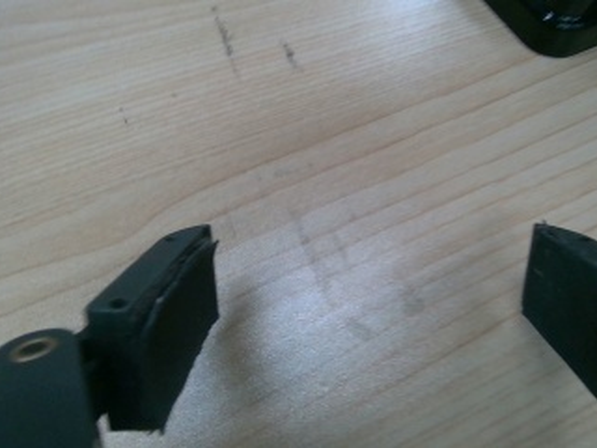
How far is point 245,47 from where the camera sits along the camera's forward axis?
0.512ft

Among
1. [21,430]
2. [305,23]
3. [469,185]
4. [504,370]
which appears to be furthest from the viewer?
[305,23]

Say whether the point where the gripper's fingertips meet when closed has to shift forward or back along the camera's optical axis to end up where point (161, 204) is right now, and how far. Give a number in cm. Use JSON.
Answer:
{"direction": "forward", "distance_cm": 1.8}

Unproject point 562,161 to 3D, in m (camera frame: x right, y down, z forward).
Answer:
(0.084, -0.020, 0.123)

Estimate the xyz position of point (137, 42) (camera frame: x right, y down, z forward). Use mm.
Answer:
(-63, -71, 162)

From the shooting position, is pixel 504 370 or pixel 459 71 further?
pixel 459 71

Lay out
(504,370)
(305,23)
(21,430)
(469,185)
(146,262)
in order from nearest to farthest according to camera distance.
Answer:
(21,430), (146,262), (504,370), (469,185), (305,23)

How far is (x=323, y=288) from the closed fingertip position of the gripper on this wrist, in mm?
15

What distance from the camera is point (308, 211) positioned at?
0.409 feet

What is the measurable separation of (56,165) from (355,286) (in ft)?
0.353

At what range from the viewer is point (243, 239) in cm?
12.3

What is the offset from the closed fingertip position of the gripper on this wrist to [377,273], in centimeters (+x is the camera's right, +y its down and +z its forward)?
(0.5, 0.7, 0.2)

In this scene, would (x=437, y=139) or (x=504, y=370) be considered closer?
(x=504, y=370)

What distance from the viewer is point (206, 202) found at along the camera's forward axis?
0.130m

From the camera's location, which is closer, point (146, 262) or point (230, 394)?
point (146, 262)

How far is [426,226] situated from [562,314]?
4.7cm

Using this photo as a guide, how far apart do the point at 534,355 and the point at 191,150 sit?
12.0 cm

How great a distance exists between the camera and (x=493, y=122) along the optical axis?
13.2 centimetres

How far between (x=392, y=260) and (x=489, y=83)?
7.7 centimetres

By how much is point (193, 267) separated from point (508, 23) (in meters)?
0.148

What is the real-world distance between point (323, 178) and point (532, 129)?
0.236 feet

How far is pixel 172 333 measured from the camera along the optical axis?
0.237 feet

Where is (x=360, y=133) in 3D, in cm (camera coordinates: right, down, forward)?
(2.1, -3.0, 13.5)

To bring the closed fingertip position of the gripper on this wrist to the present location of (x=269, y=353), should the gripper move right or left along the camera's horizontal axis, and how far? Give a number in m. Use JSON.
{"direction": "left", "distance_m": 0.025}

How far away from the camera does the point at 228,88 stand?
5.84 inches

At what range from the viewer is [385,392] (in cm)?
10.1

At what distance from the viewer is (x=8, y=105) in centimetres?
15.4
